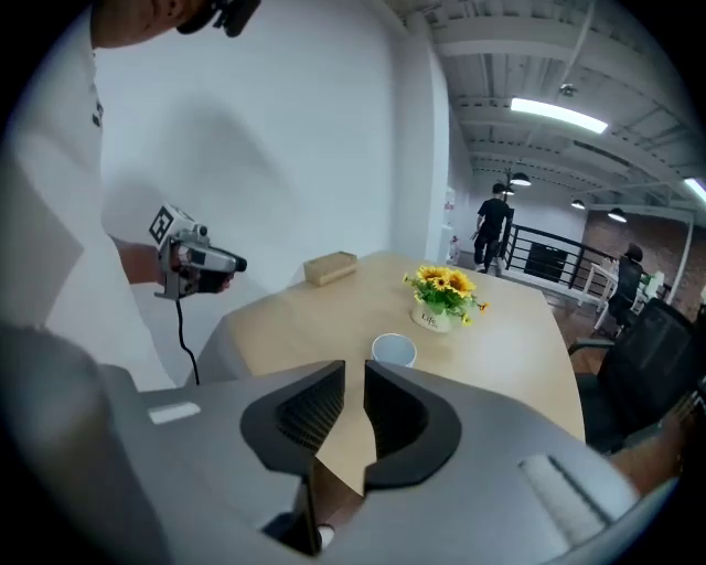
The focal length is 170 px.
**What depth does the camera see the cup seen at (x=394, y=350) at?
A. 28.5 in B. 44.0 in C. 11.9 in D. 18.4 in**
C. 11.9 in

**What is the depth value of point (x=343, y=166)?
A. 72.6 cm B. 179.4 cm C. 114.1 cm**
A. 72.6 cm

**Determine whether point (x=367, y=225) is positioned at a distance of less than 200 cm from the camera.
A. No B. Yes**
B. Yes

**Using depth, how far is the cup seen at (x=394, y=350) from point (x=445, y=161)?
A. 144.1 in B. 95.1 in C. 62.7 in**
C. 62.7 in

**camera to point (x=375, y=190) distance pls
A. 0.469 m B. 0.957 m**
B. 0.957 m

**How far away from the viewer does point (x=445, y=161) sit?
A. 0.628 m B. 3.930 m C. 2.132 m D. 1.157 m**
D. 1.157 m

